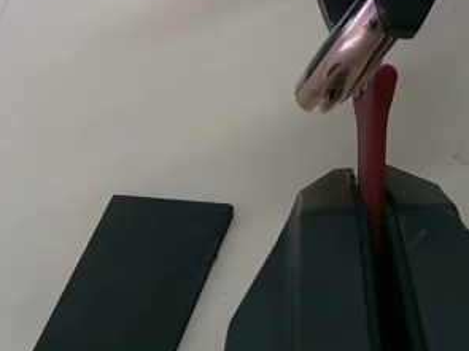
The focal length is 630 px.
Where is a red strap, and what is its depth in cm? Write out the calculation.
Pixel: (371, 135)
Opposite edges: (365, 206), (377, 68)
Size in the image = sqrt((377 - 365)**2 + (206 - 68)**2) = 139 px
Real size ~ 1.8 cm
Distance from the camera = focal length * real size / size in the image = 630 * 1.8 / 139 = 8.2 cm
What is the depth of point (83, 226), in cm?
24.4
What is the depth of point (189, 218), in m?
0.223
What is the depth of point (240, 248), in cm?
20.9
